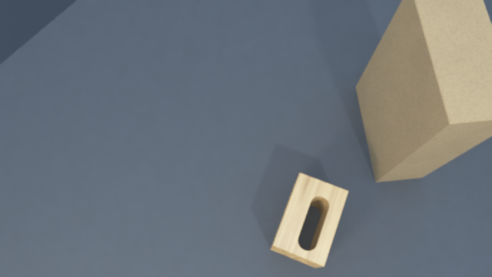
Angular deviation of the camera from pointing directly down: 19 deg
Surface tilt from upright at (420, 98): 0 deg
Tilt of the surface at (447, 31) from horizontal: 0 deg
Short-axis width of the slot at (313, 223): 19 millimetres
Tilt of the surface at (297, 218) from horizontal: 0 deg
